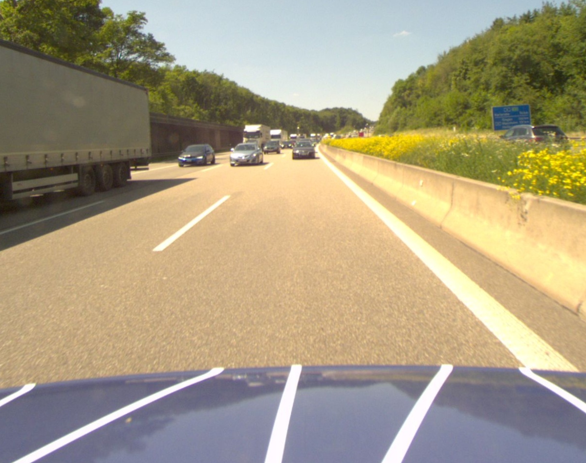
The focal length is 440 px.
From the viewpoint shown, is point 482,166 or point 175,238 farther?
point 175,238

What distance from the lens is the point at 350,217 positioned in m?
9.45

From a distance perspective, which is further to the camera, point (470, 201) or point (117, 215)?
point (117, 215)

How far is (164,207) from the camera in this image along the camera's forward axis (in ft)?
38.4

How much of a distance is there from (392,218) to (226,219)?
3438 mm

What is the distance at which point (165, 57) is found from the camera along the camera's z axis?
53099 millimetres

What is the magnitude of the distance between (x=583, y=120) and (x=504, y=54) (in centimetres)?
1591

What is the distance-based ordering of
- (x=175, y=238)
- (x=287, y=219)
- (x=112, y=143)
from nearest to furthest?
(x=175, y=238), (x=287, y=219), (x=112, y=143)

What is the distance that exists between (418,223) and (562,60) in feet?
225

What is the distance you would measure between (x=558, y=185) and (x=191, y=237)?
18.6 ft

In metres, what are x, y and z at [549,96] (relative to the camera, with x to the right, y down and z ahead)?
(32.90, -17.20, 54.46)

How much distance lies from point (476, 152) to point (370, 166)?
715 cm

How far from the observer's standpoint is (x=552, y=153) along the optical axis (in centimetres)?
638

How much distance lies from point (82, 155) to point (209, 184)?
198 inches

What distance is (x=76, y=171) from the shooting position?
1331 centimetres

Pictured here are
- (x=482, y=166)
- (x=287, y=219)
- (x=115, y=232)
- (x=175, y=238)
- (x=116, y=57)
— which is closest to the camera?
(x=482, y=166)

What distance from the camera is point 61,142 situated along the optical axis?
40.1 ft

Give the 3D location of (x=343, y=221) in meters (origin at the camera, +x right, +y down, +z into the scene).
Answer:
(1.01, -0.23, 8.96)

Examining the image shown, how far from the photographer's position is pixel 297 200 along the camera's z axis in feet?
39.1

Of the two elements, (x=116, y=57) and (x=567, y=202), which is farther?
(x=116, y=57)

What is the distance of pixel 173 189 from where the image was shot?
15793 millimetres

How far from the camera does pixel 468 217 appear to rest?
6.42 m

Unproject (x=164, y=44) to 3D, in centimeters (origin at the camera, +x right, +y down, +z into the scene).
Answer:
(-1668, -2404, 5425)
